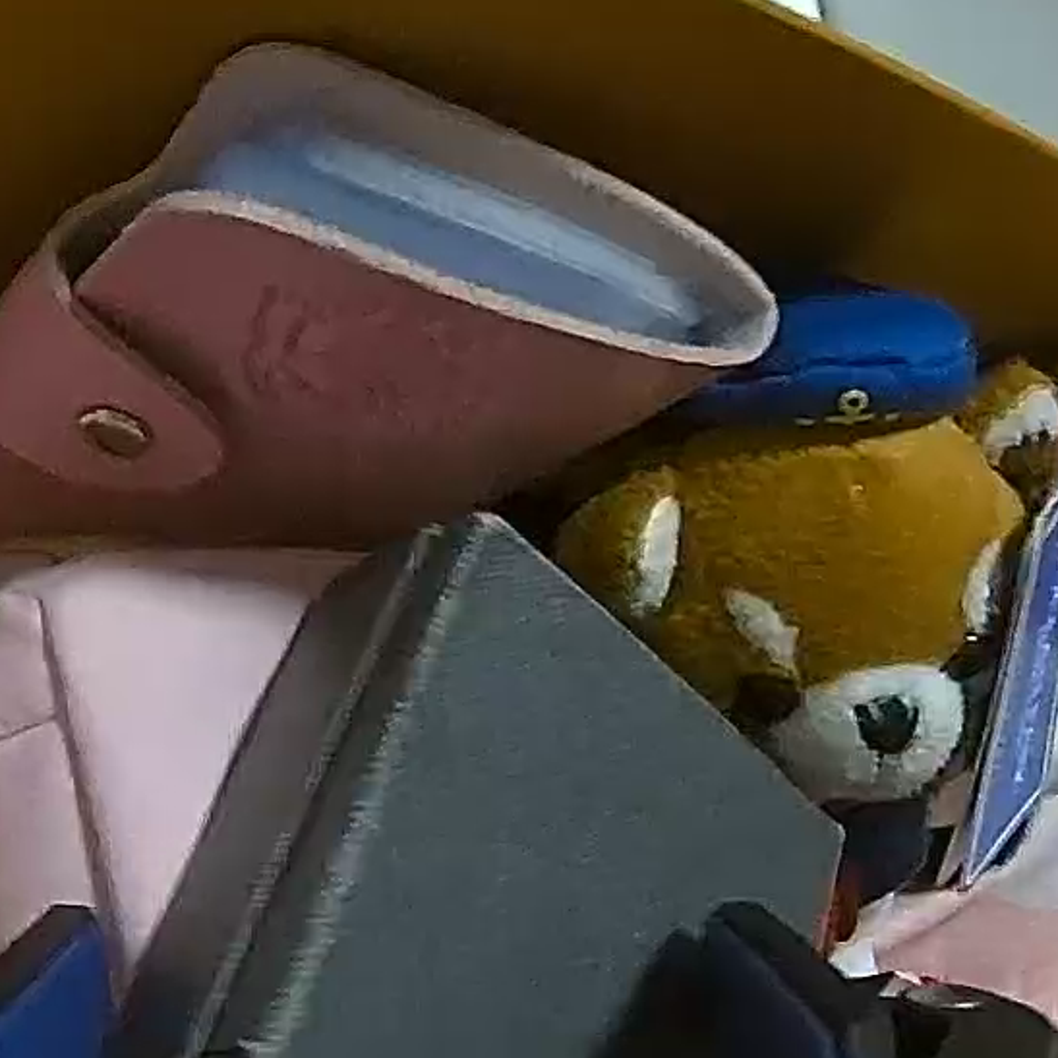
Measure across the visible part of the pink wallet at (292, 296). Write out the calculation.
True size ≈ 9.0 cm
Endpoints: (3, 290), (779, 308)
Size in the image = sqrt((779 - 3)^2 + (308 - 290)^2) = 776 px
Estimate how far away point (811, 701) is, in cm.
18.0
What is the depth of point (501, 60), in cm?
14.7
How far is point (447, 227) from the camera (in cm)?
14.7
